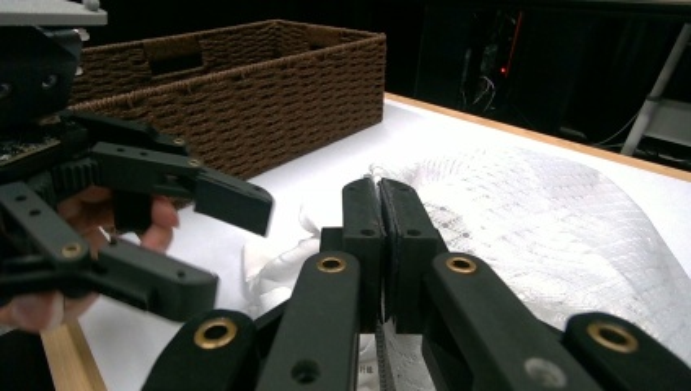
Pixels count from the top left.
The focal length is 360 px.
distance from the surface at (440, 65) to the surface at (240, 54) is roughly 1.095m
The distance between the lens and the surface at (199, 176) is 0.177m.
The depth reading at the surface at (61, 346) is 0.238m.
